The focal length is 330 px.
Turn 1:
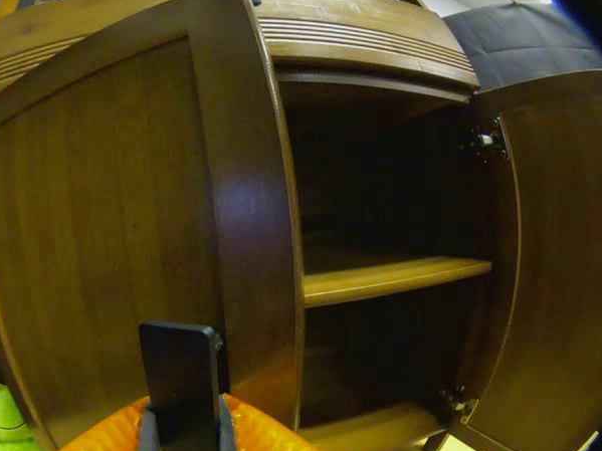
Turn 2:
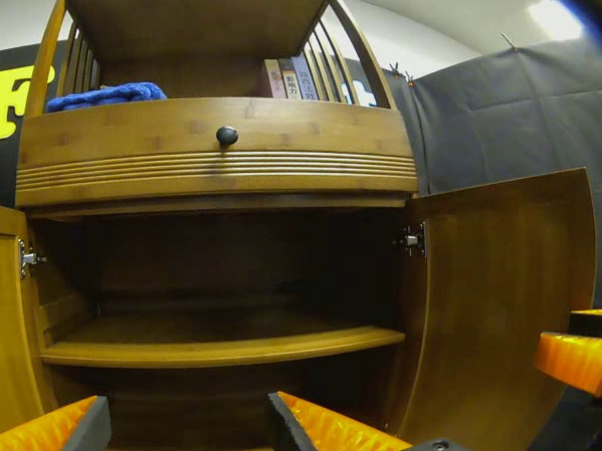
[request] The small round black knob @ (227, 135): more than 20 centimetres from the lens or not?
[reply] Yes.
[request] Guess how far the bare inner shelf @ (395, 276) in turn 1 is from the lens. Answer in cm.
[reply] 31.4 centimetres.
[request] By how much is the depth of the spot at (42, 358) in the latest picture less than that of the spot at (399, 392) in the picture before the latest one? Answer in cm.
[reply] 19.8 centimetres.
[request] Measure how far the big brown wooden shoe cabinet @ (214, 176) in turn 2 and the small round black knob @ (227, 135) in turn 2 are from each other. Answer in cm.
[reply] 6.1 centimetres.
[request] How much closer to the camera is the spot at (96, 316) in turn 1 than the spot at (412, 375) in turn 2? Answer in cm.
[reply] 25.4 centimetres.
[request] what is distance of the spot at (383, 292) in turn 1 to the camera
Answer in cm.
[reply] 29.1 centimetres.
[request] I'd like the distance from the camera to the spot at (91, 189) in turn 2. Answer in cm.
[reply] 32.4 centimetres.
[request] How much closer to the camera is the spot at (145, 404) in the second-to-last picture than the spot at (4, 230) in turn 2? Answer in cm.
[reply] 12.8 centimetres.
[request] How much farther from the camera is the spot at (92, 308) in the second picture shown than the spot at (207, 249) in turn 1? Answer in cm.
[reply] 41.8 centimetres.
